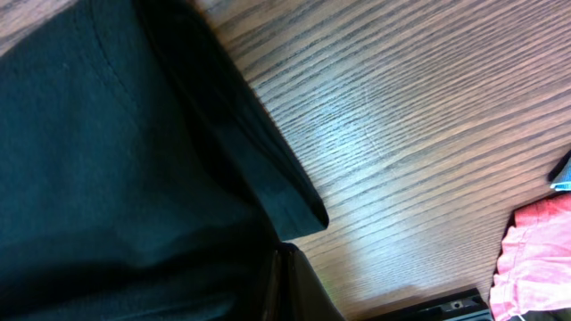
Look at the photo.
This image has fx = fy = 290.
depth of pixel (372, 138) relative to pixel (111, 85), how much more
In centimetres, please. Return JSON.

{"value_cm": 2.9}

Figure out whether pixel (309, 227) or pixel (27, 82) is nearer the camera. Return JSON.

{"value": "pixel (27, 82)"}

Could you estimate how far pixel (206, 26) is from the camera? In centimetres, please. Return JSON.

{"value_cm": 11.3}

Measure pixel (206, 26) to pixel (372, 138), straight line. In centimetres, please. Return JSON.

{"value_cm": 9.7}

Is pixel (554, 230) further away from the camera than pixel (122, 101)? Return JSON.

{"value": true}

how far is pixel (122, 101) from pixel (309, 227) in real life
In centimetres, please. Return JSON.

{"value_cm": 13.1}

